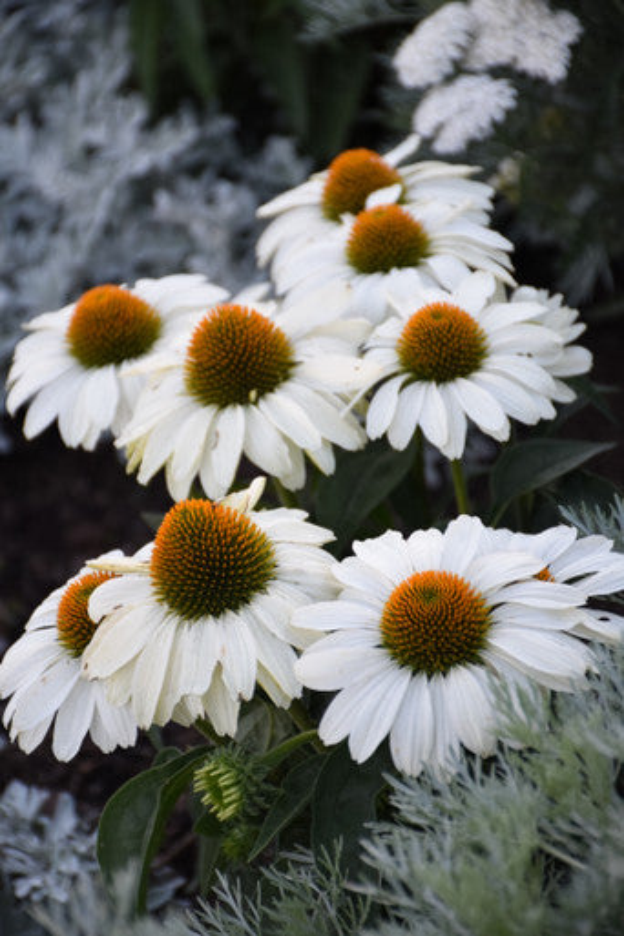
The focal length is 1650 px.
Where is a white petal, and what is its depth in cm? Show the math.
Pixel: (227, 446)
Endpoints: (221, 489), (232, 407)
Size in pixels = sqrt((232 - 221)**2 + (489 - 407)**2) = 83 px
True size ~ 2.6 cm
Distance from the camera = focal length * true size / size in pixels = 1650 * 2.6 / 83 = 51.7 cm
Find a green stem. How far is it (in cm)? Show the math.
Pixel: (460, 488)
Endpoints: (455, 460), (464, 511)
Size in pixels = sqrt((464 - 455)**2 + (511 - 460)**2) = 52 px
True size ~ 1.7 cm
Distance from the camera = focal length * true size / size in pixels = 1650 * 1.7 / 52 = 53.9 cm
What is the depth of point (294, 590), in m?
0.48
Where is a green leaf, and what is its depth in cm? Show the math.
Pixel: (143, 818)
Endpoints: (108, 880), (196, 748)
Size in pixels = sqrt((196 - 108)**2 + (880 - 748)**2) = 159 px
True size ~ 4.8 cm
Distance from the camera = focal length * true size / size in pixels = 1650 * 4.8 / 159 = 49.8 cm
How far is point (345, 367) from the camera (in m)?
0.53
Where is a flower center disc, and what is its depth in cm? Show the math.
Pixel: (208, 559)
Endpoints: (152, 562), (274, 559)
Size in pixels = sqrt((274 - 152)**2 + (562 - 559)**2) = 122 px
True size ~ 3.6 cm
Distance from the camera = focal length * true size / size in pixels = 1650 * 3.6 / 122 = 48.7 cm
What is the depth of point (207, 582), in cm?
48.0
